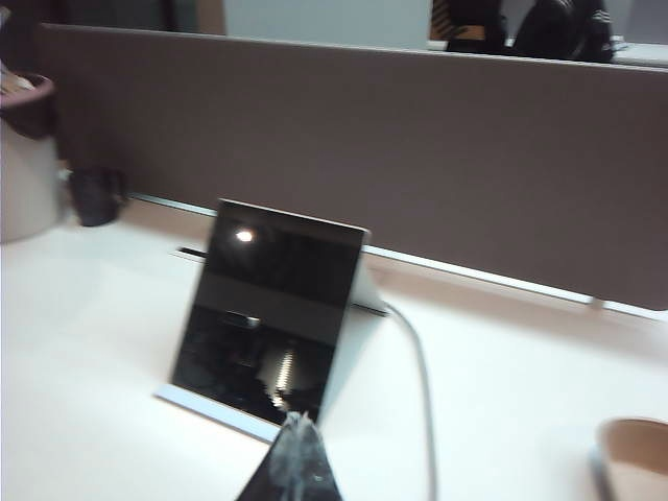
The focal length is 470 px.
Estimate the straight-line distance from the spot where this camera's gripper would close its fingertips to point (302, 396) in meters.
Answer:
0.442

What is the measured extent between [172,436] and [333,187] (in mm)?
459

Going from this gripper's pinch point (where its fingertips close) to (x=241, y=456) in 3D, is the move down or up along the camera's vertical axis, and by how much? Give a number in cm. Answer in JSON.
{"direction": "down", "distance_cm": 17.6}

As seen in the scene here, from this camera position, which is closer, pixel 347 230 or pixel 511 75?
pixel 347 230

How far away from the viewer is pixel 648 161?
1.942 ft

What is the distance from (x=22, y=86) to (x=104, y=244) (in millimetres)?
312

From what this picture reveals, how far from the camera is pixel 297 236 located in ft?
1.770

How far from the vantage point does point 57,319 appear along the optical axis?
26.76 inches

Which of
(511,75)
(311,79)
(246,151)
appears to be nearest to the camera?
(511,75)

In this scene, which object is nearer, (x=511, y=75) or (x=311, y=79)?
(x=511, y=75)

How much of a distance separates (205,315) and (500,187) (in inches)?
17.49

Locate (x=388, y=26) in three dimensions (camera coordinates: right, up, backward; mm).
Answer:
(229, 1045, -2239)

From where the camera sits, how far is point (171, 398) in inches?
21.78

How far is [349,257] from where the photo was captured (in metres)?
0.518

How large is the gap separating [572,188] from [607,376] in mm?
248

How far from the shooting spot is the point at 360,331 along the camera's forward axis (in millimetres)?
666

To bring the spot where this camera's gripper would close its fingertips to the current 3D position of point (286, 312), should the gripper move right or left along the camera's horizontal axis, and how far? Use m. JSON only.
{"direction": "left", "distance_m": 0.052}

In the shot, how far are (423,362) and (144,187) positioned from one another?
0.716m

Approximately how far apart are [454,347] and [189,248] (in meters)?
0.501

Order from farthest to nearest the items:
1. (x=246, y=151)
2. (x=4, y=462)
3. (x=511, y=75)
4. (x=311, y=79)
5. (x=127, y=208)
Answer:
1. (x=127, y=208)
2. (x=246, y=151)
3. (x=311, y=79)
4. (x=511, y=75)
5. (x=4, y=462)

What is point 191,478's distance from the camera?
0.468 metres

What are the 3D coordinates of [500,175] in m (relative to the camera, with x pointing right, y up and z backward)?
(0.229, 0.104, -0.679)

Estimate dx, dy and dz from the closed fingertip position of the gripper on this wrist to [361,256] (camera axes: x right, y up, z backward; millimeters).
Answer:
(32, 29, -419)

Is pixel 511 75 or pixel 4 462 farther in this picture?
pixel 511 75

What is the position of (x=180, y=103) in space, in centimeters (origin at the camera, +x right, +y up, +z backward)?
(-28.8, 26.2, -85.9)

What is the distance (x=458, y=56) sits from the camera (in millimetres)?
626

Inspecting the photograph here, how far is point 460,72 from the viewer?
2.077 feet
